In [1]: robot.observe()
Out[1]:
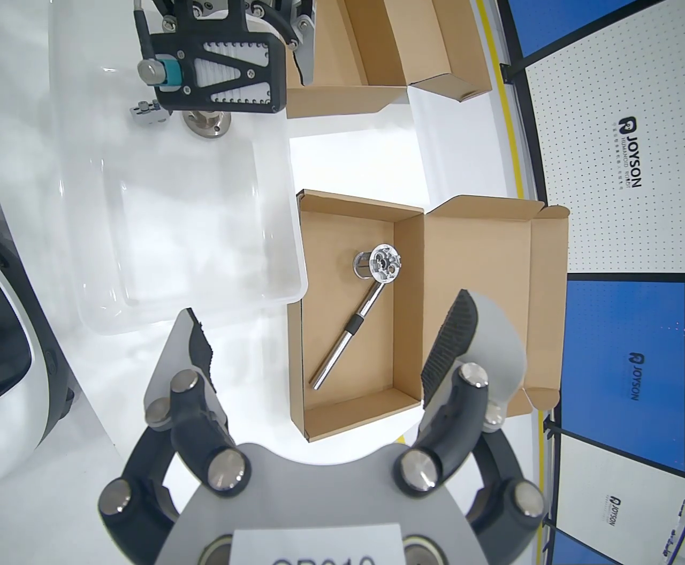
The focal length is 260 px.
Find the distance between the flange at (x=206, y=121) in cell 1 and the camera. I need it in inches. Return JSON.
{"estimate_in": 11.8}

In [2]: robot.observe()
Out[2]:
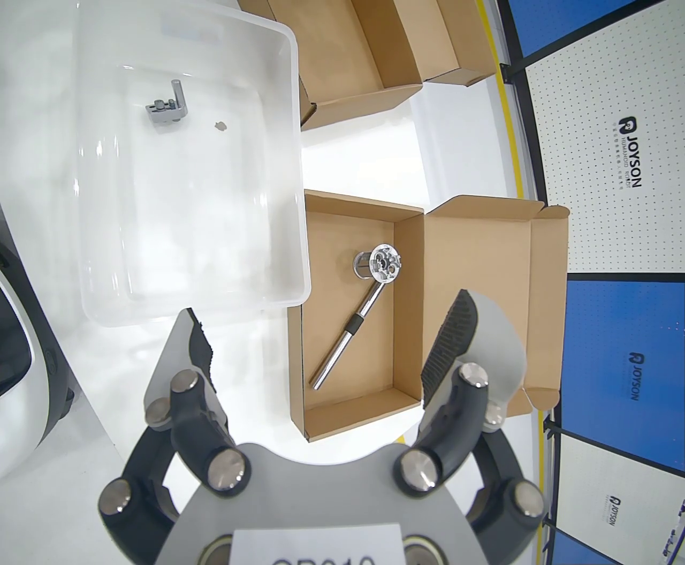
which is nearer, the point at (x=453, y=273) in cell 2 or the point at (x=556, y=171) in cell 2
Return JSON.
{"estimate": "point at (x=453, y=273) in cell 2"}

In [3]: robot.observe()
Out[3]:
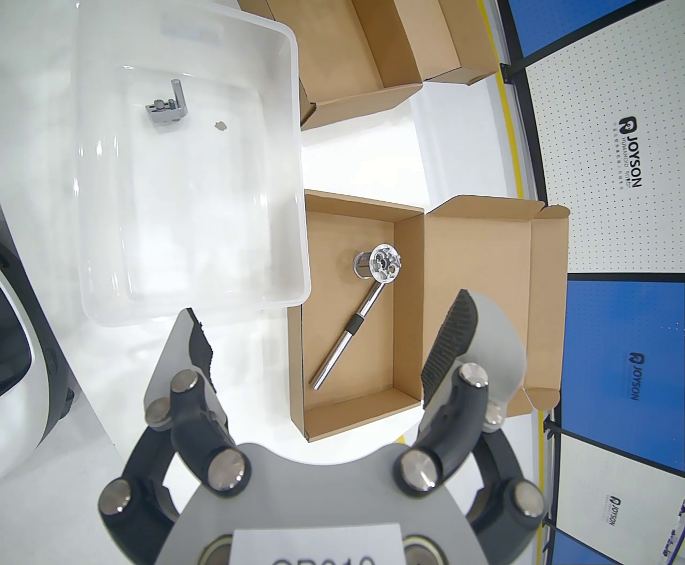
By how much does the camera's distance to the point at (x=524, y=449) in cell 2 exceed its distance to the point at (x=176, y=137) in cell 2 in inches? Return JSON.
{"estimate_in": 79.1}

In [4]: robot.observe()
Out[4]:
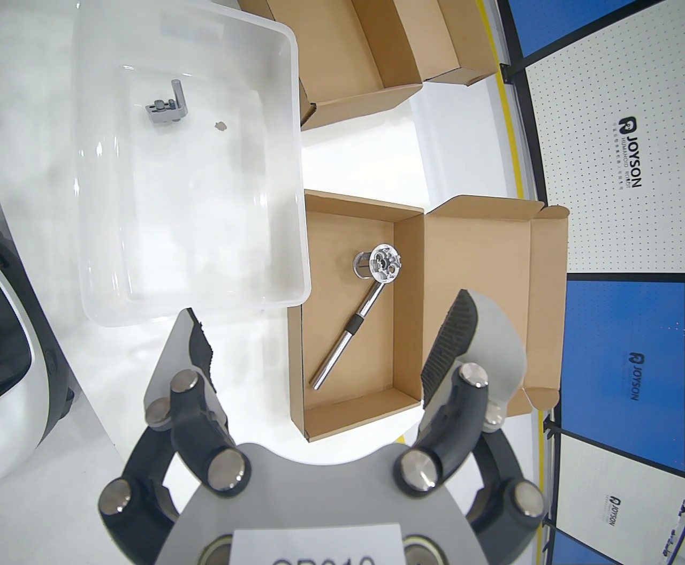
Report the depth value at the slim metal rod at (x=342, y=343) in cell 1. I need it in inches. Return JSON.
{"estimate_in": 15.9}

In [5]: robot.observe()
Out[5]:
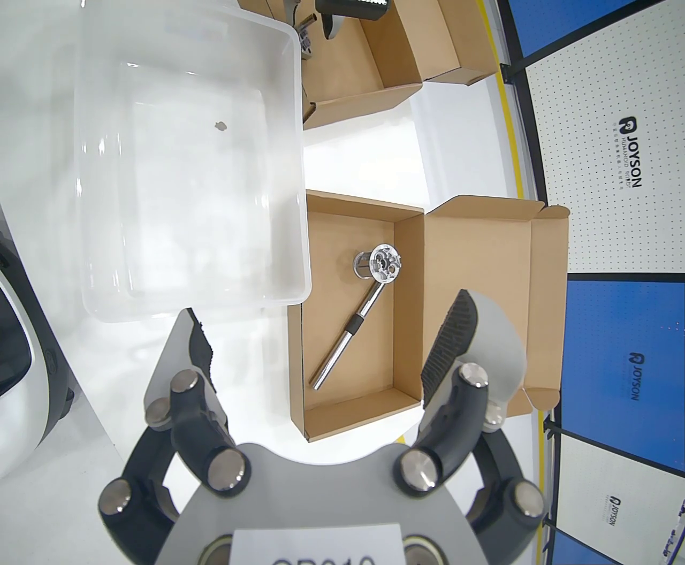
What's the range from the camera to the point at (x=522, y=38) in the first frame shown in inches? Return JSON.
{"estimate_in": 54.3}

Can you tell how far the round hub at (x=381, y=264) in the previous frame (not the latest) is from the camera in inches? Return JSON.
{"estimate_in": 15.1}

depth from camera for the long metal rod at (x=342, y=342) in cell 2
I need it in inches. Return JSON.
{"estimate_in": 15.9}

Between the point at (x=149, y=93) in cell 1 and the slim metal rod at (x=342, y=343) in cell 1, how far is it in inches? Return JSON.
{"estimate_in": 16.2}

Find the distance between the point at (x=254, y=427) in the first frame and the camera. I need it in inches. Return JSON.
{"estimate_in": 14.0}

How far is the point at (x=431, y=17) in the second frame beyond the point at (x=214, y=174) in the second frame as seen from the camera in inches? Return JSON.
{"estimate_in": 4.7}

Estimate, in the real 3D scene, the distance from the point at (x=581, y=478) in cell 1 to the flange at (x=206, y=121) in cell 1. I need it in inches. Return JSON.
{"estimate_in": 140.0}

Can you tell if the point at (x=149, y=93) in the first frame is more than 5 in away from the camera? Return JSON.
{"estimate": true}

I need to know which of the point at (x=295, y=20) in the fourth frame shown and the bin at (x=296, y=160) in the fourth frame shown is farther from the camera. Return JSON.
{"estimate": "point at (x=295, y=20) in the fourth frame shown"}

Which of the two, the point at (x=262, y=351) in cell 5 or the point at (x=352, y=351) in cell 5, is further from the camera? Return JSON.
{"estimate": "point at (x=352, y=351) in cell 5"}

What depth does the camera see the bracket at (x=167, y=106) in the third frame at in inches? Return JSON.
{"estimate_in": 10.9}

